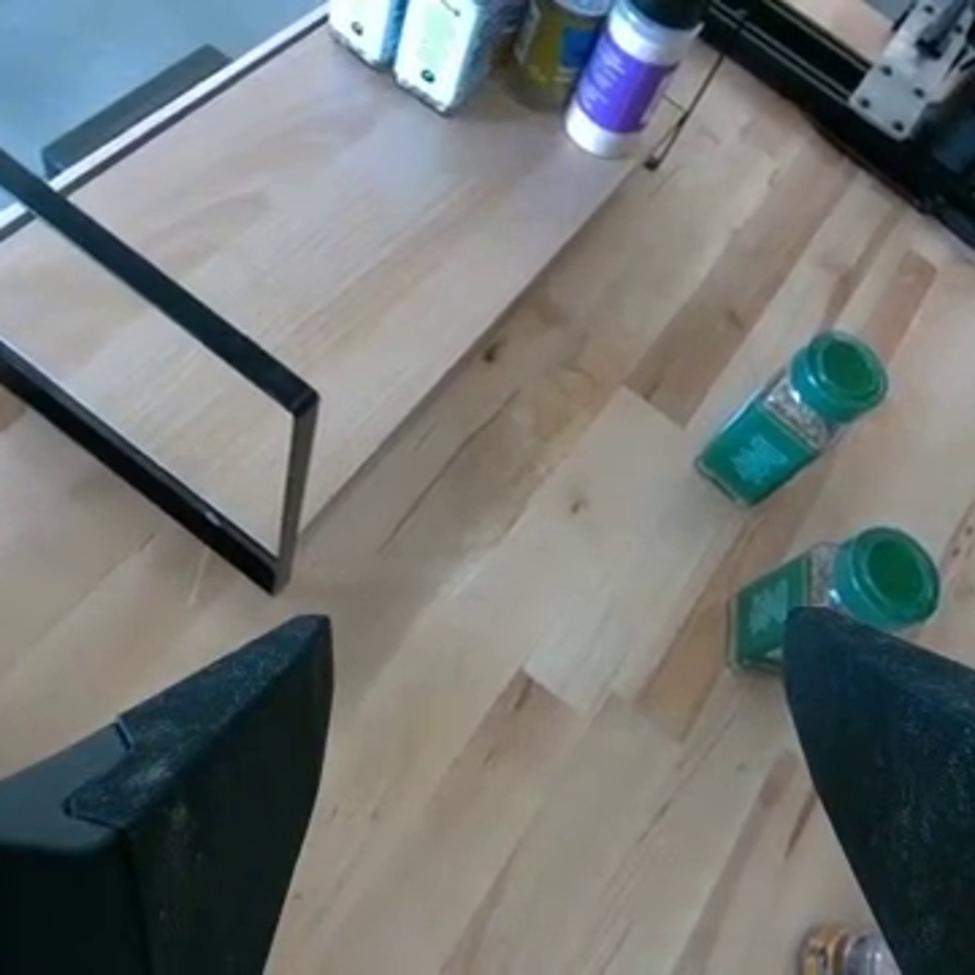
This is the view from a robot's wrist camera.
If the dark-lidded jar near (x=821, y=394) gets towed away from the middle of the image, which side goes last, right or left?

Left.

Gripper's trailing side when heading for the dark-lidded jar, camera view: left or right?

Left.

